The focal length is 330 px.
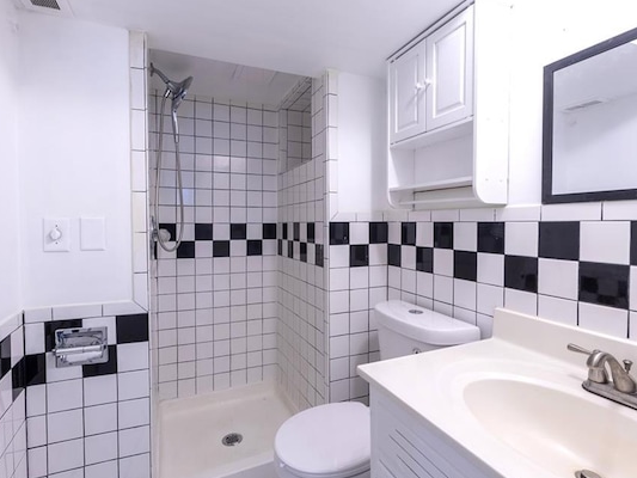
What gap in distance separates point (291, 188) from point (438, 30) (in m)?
1.21

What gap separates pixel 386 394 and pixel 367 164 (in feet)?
3.95

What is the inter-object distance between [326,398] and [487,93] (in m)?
1.52

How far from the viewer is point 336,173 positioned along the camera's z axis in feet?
5.48

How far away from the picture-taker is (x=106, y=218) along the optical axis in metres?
1.25

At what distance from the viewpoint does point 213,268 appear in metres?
2.28

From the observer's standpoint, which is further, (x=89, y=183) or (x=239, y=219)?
(x=239, y=219)

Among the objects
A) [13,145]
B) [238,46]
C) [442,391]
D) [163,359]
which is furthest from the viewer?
[163,359]

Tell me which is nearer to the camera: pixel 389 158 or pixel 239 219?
pixel 389 158

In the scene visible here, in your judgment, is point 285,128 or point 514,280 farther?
point 285,128

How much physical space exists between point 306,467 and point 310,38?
1.61m

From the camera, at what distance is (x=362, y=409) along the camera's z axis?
1438mm

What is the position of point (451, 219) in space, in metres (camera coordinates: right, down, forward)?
(0.55, -0.08, 1.38)

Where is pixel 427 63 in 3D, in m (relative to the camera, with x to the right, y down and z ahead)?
(0.43, -0.70, 1.32)

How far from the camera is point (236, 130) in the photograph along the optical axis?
231cm

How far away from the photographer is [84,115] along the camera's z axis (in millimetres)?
1211

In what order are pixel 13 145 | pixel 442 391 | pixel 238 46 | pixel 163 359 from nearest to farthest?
1. pixel 442 391
2. pixel 13 145
3. pixel 238 46
4. pixel 163 359

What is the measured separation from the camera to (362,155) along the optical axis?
5.66 feet

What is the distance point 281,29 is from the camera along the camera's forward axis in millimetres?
1280

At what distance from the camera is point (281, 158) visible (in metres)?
2.42

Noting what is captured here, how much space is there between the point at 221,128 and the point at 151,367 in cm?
158

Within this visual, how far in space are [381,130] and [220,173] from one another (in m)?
1.14

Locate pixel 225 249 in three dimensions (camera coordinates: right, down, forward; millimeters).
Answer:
(-654, 69, 2311)
